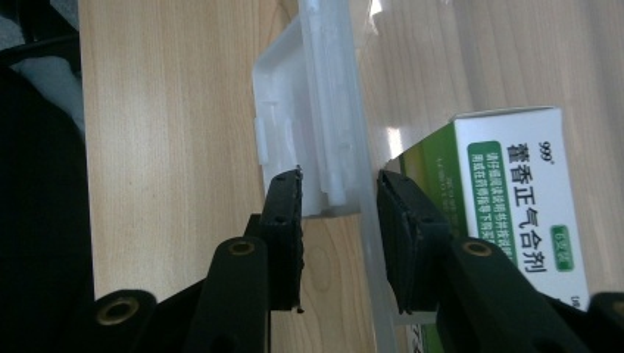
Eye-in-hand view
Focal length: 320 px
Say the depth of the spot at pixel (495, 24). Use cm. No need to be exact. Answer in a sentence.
The depth of the spot at pixel (495, 24) is 18cm.
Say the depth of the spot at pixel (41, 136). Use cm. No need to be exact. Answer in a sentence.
The depth of the spot at pixel (41, 136) is 26cm.
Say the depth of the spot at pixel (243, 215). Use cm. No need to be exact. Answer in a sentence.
The depth of the spot at pixel (243, 215) is 18cm.
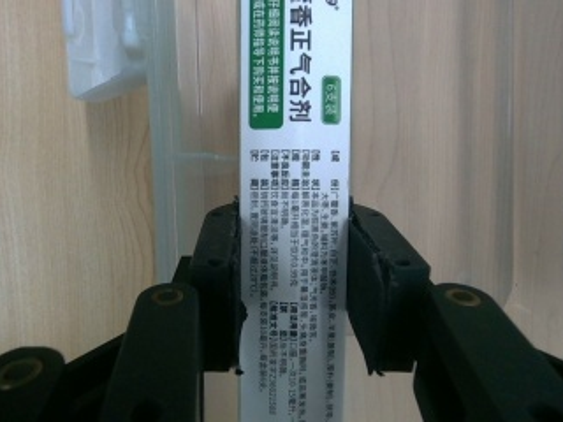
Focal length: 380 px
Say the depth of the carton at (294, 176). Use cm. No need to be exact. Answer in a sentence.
The depth of the carton at (294, 176) is 9cm.
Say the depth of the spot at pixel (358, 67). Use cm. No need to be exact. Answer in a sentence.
The depth of the spot at pixel (358, 67) is 21cm.
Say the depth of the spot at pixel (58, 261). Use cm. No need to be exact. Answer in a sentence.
The depth of the spot at pixel (58, 261) is 19cm.
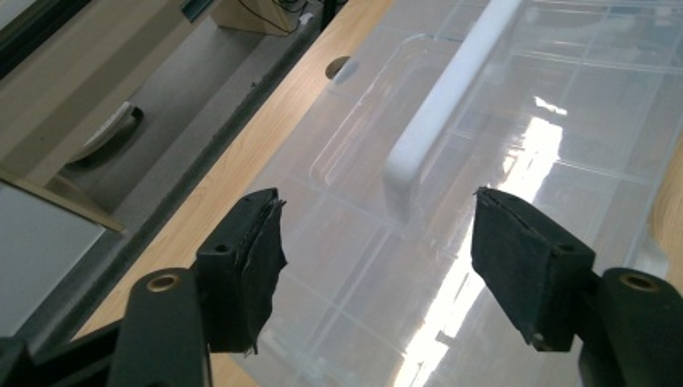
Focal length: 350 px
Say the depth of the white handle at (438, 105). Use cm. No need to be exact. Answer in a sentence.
The depth of the white handle at (438, 105) is 13cm.
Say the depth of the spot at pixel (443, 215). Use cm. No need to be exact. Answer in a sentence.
The depth of the spot at pixel (443, 215) is 35cm.
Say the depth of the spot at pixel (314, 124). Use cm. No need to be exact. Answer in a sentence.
The depth of the spot at pixel (314, 124) is 48cm.
